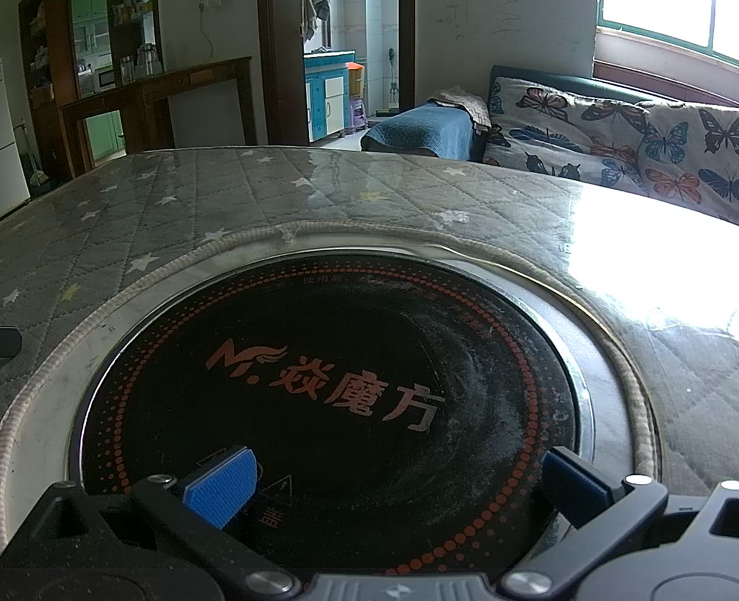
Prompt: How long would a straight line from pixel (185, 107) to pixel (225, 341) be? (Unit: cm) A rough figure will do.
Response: 282

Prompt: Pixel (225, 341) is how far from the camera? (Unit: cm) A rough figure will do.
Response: 19

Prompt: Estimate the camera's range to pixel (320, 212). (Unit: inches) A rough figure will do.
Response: 14

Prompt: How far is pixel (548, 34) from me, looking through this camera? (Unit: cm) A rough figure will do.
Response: 147

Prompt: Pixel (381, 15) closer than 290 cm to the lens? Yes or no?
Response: No

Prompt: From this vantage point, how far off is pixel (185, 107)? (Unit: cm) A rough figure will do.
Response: 244

